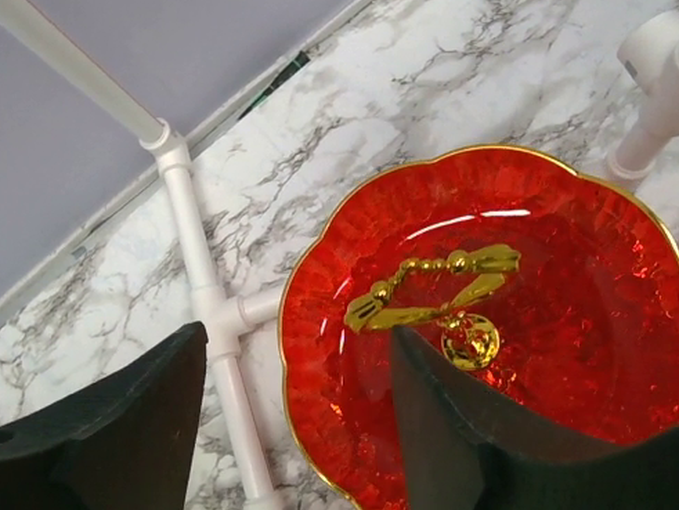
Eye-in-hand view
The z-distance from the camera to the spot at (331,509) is 44.1 cm.
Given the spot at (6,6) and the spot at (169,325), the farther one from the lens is the spot at (169,325).
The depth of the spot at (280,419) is 46.9 cm.
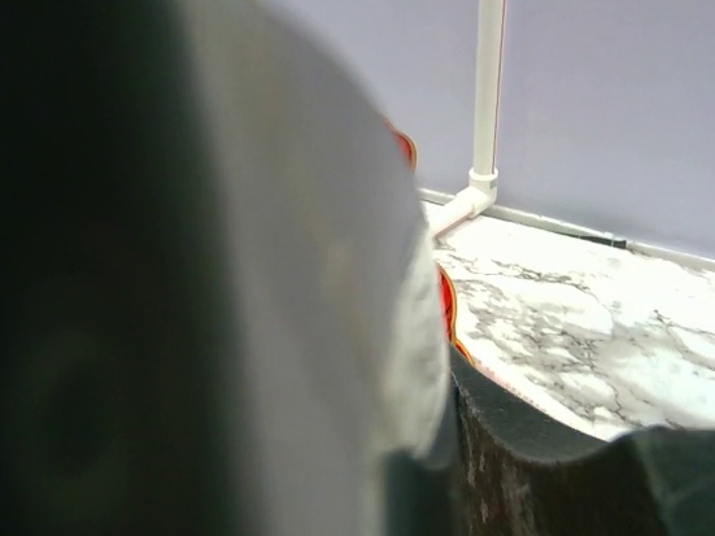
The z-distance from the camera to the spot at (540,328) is 46.9 cm.
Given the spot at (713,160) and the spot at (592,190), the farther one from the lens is the spot at (592,190).
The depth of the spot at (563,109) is 51.3 cm.
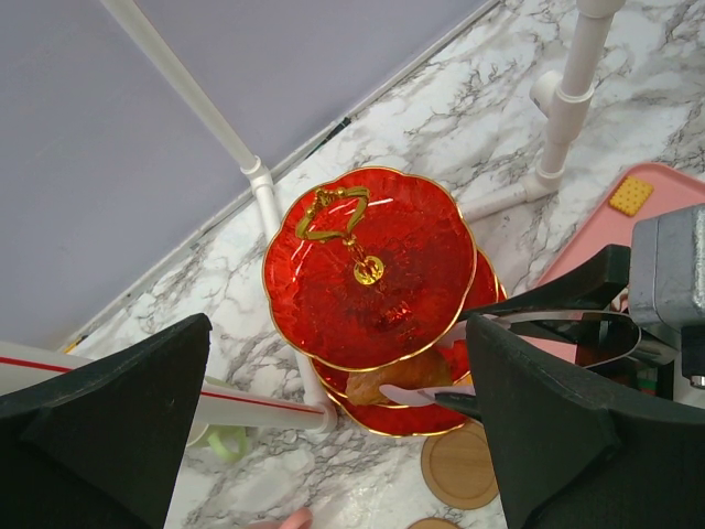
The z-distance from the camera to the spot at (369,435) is 50.8 cm.
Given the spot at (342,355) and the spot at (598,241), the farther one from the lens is the spot at (598,241).
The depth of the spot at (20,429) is 6.6 cm.
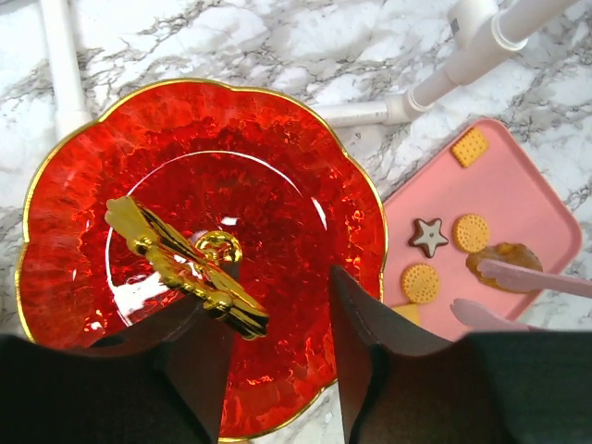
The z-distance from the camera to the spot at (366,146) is 43.7 cm.
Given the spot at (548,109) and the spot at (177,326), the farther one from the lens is the spot at (548,109).
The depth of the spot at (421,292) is 42.7 cm.
